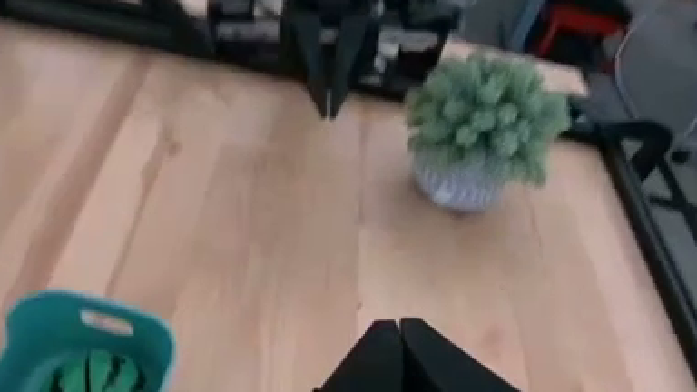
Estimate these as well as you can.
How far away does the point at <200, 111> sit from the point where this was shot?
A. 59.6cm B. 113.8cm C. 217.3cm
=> A
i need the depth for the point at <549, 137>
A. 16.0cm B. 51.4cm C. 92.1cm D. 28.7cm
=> B
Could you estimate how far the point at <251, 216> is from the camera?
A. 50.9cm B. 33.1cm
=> A
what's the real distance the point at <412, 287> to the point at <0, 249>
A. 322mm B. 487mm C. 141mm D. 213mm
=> A
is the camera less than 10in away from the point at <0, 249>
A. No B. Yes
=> A
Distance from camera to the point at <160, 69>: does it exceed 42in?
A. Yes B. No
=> B
